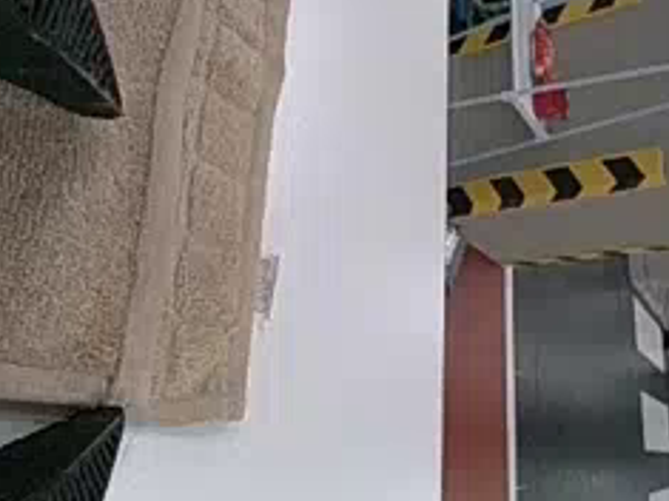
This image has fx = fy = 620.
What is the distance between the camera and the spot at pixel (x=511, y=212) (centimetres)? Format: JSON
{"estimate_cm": 223}
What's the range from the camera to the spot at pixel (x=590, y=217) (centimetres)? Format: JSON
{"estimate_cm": 223}
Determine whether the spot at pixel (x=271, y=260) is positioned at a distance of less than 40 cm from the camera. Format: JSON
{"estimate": true}
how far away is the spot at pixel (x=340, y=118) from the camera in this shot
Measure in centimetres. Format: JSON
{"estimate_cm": 31}
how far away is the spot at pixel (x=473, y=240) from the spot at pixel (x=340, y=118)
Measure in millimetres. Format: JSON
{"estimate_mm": 2311}
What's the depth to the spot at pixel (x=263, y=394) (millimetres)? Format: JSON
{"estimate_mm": 244}
